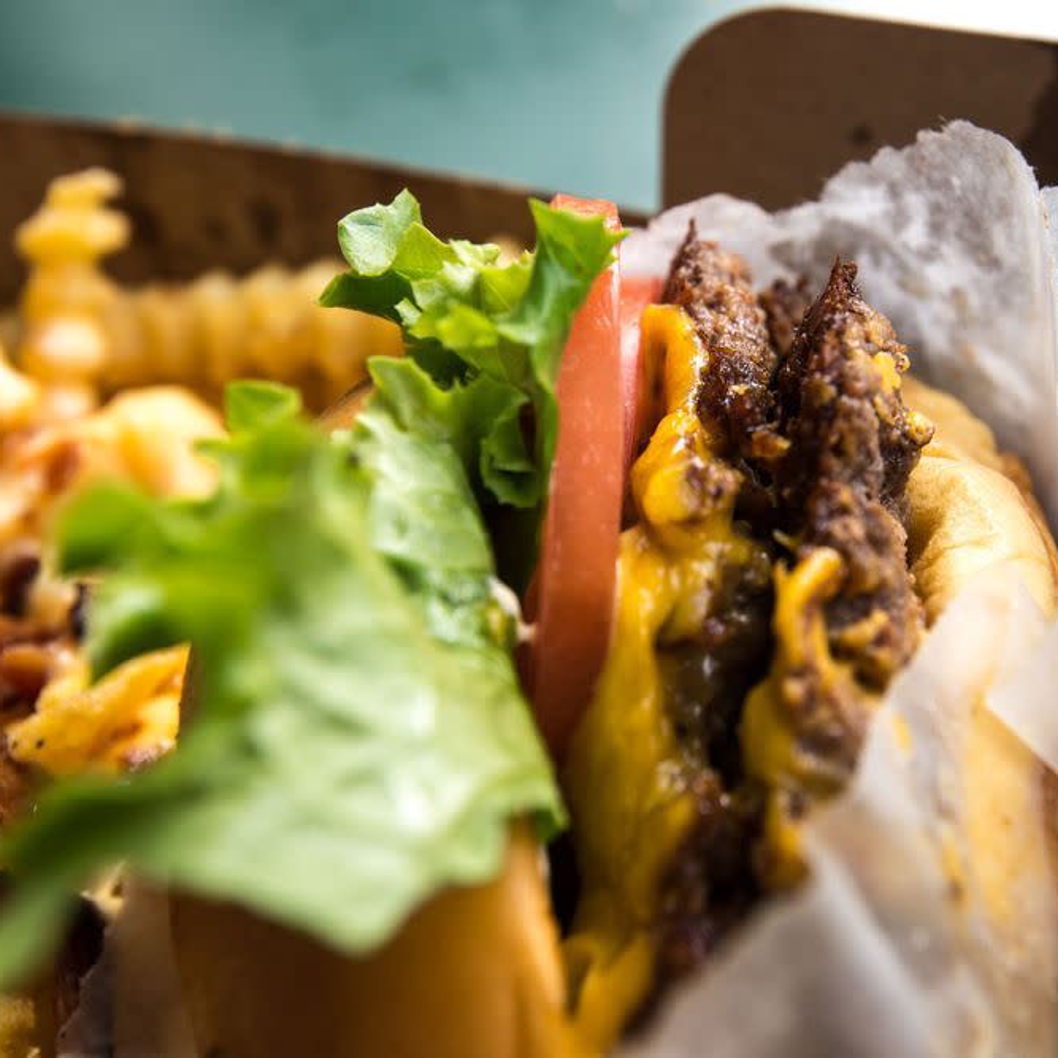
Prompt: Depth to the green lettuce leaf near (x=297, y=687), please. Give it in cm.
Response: 17.1 centimeters

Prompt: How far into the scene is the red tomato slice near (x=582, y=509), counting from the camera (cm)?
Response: 20.4 centimeters

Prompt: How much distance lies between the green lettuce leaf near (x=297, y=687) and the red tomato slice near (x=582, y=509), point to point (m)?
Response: 0.043 meters

